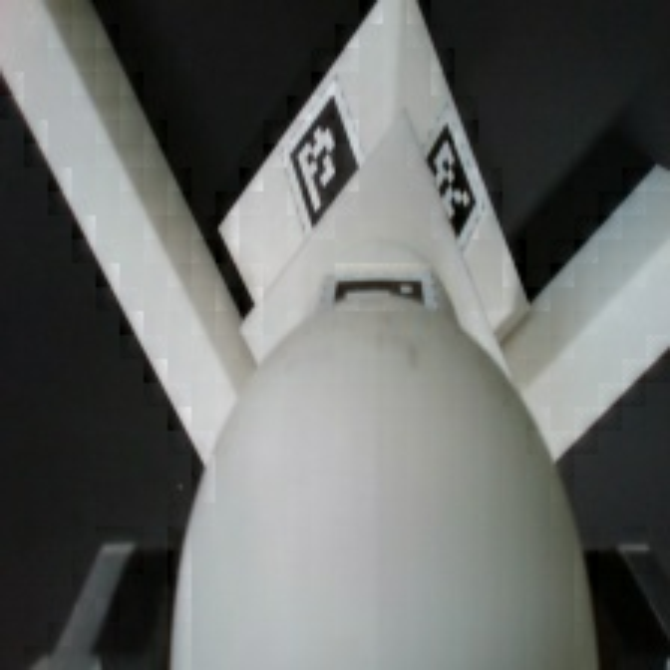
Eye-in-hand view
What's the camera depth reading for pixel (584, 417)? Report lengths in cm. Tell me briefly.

Looks like 16.8 cm.

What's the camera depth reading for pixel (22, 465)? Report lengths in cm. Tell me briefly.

Looks like 21.5 cm.

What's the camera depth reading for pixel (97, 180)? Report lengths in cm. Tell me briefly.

Looks like 15.5 cm.

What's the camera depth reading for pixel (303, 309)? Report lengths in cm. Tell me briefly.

Looks like 13.3 cm.

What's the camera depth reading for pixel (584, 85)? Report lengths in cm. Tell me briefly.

Looks like 17.5 cm.

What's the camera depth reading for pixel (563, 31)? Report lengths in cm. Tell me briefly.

Looks like 17.2 cm.

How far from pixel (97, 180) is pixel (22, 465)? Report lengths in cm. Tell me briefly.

Close to 10.8 cm.

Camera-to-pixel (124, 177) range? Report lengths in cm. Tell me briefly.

Estimated at 15.5 cm.

